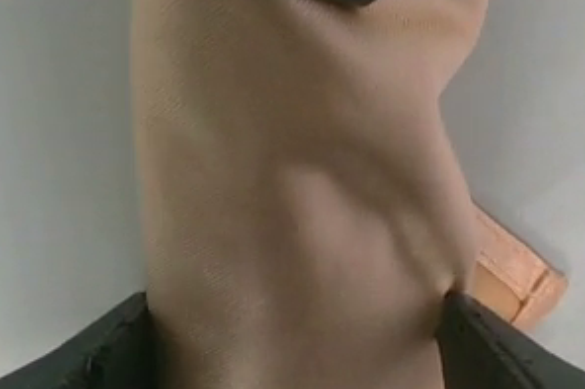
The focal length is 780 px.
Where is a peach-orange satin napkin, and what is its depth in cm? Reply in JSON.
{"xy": [313, 226], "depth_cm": 12.3}
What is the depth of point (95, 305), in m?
0.150
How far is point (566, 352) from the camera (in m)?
0.176
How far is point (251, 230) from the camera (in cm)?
12.2
